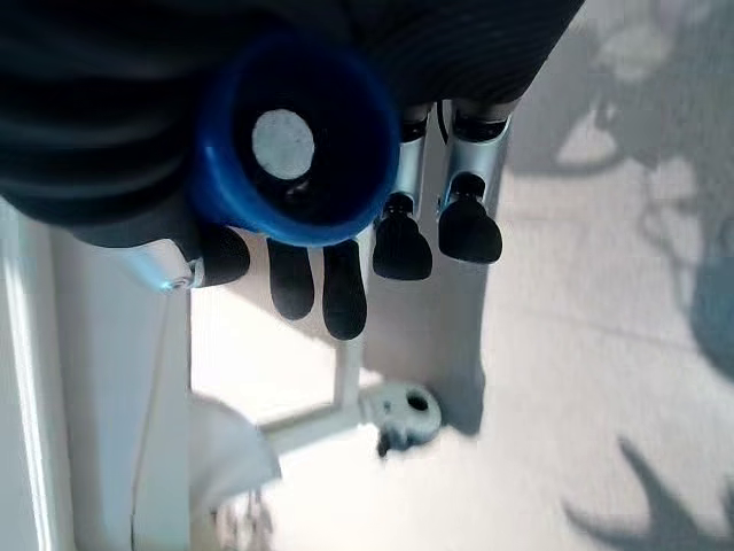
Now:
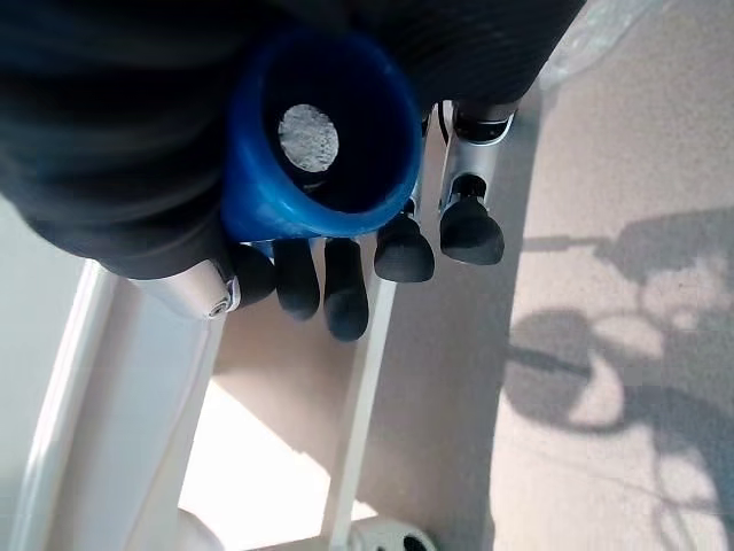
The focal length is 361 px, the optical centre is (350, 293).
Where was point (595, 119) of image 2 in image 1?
out of view
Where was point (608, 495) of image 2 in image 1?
[589, 340]
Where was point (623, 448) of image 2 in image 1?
[607, 297]
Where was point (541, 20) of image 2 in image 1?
on the gripper
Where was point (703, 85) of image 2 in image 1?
out of view
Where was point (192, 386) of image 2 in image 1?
[165, 296]
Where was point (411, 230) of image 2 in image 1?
on the gripper
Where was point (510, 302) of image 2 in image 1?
[501, 162]
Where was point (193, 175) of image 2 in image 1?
on the gripper
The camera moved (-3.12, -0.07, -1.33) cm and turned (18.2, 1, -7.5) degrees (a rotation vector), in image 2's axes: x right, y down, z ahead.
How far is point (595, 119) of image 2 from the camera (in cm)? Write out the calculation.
In image 1: out of view, so can't triangulate
Estimated depth ≈ 54.5 cm
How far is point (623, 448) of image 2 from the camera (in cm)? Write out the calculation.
In image 1: (607, 297)
Lens distortion: small
With the camera's turn undone = (607, 297) rotated by (-18.2, -1, 7.5) degrees = (605, 451)
Disparity in x = 605 - 623 = -18 px
Pixels from centre = 605 - 350 = 255 px
Depth = (focal length × move right - pixels from centre × move ahead) / disparity = (361 × (-3.12) - 255 × (-1.33)) / (-18) = (-1126.32 - (-339.15)) / (-18) = -787.17 / (-18) = 43.7 cm
